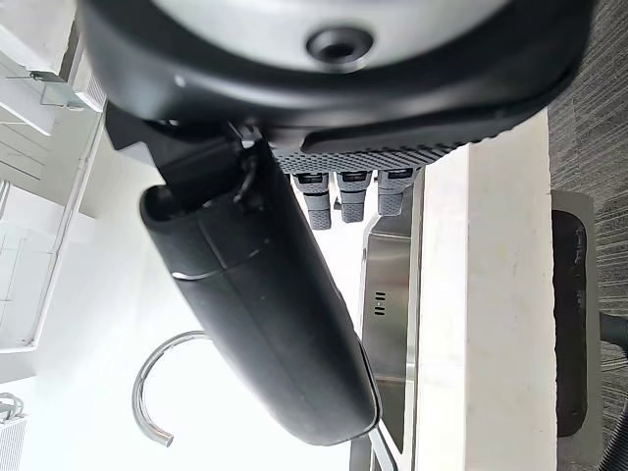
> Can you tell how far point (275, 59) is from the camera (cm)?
4.7
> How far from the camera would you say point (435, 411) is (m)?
0.240
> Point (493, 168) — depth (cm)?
23.5
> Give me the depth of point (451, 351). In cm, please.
22.6
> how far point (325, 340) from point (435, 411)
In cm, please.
21.6
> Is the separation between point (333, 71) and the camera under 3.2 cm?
no
